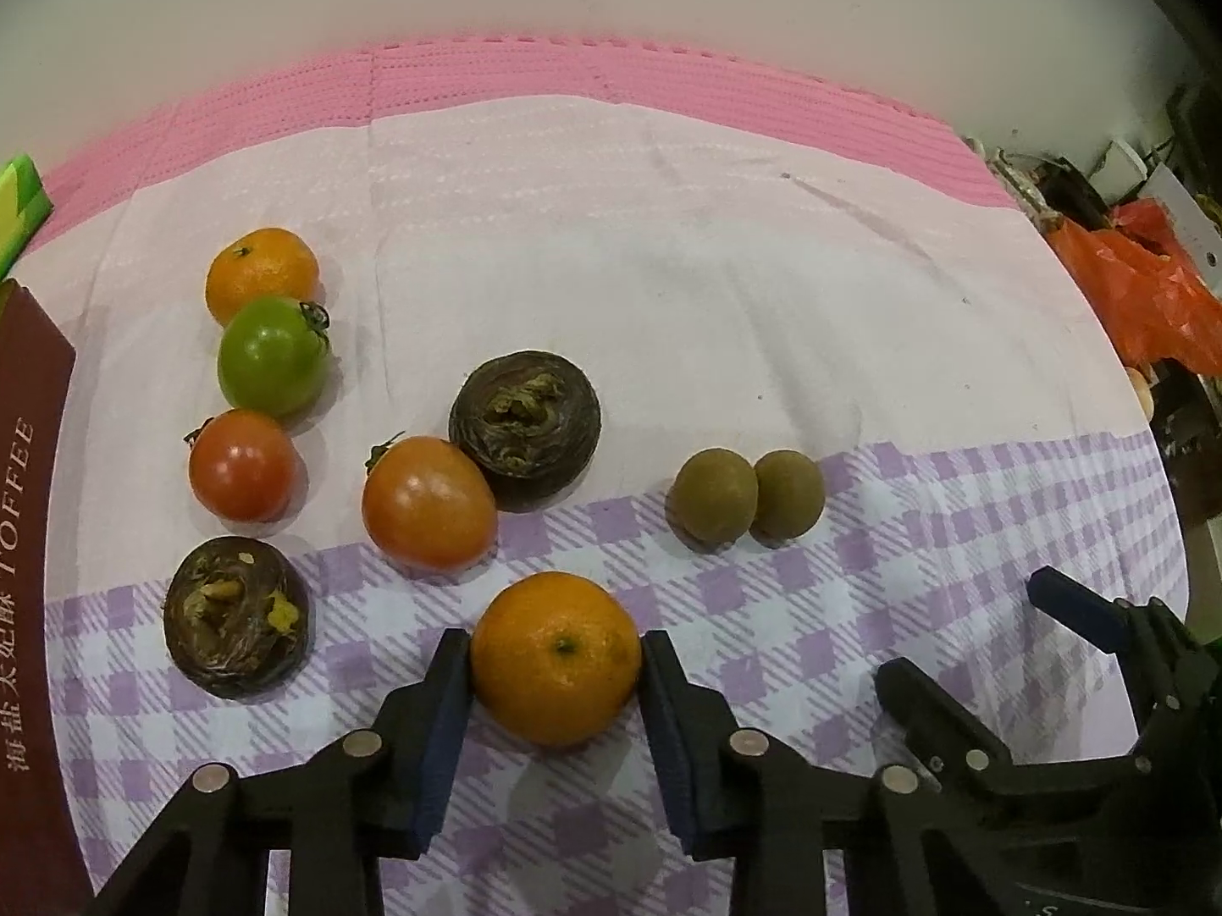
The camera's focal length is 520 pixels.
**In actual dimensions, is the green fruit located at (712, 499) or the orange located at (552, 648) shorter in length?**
The green fruit.

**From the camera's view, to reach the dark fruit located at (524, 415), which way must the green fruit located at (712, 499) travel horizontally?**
Left.

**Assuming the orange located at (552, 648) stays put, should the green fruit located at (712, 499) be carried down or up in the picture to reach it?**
Down.

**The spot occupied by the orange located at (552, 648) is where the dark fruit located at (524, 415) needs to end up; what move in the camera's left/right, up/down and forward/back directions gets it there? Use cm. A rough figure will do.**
Right by 1 cm, down by 5 cm, back by 3 cm.

